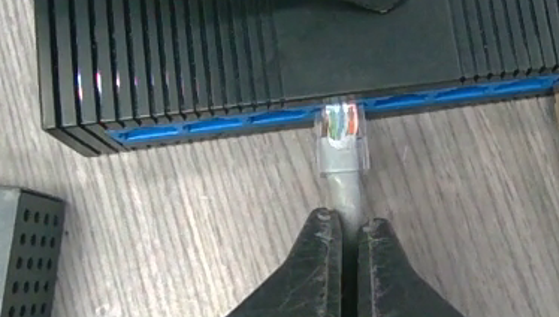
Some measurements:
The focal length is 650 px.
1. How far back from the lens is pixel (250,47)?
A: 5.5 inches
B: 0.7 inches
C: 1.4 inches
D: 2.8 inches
A: 5.5 inches
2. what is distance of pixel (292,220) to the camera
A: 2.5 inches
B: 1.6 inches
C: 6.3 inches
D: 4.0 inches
C: 6.3 inches
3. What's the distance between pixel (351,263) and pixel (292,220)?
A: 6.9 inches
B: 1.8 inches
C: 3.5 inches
B: 1.8 inches
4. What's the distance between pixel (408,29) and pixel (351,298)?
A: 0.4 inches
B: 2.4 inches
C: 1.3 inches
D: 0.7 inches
B: 2.4 inches
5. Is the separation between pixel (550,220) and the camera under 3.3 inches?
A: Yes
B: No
B: No
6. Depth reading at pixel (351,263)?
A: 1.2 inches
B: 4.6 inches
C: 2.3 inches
B: 4.6 inches
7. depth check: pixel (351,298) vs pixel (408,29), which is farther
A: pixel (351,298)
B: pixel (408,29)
B: pixel (408,29)
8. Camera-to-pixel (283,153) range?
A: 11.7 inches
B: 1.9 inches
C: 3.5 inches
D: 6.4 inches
D: 6.4 inches
